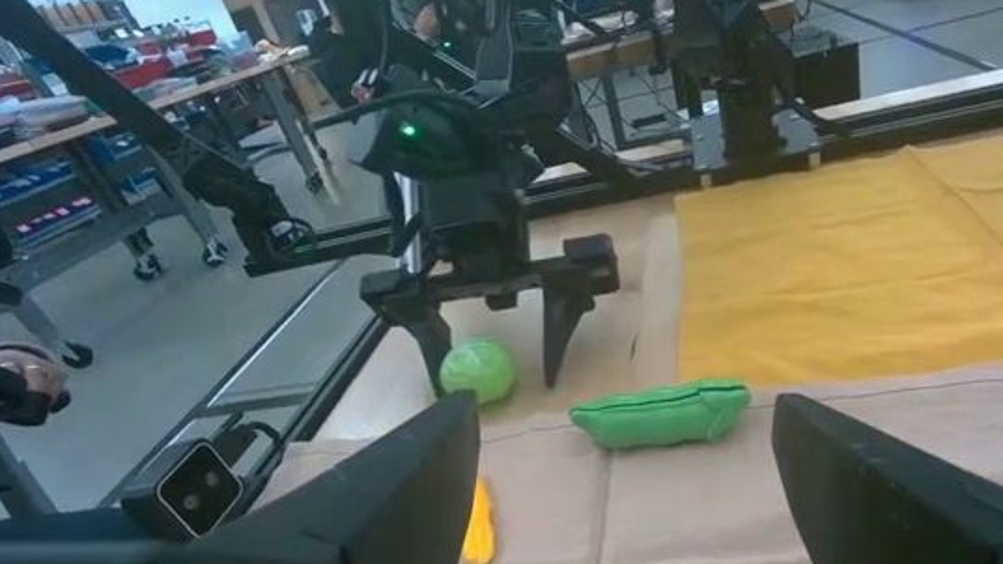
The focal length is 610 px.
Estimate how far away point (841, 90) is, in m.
2.405
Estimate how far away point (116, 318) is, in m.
3.501
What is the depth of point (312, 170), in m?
4.172
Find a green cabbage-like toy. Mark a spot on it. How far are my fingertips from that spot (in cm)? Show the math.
Where the fingertips would meet: pixel (636, 427), depth ≈ 10.9 cm
Green cabbage-like toy: pixel (479, 366), depth ≈ 39.1 cm
Forward = object depth − fingertip depth = 39.1 − 10.9 = 28.2 cm
Right of the fingertips ≈ -7.4 cm
Down from the fingertips ≈ 0.9 cm
Distance = √(forward² + right² + down²) = √(28.2² + (-7.4)² + 0.9²) = 29.2 cm
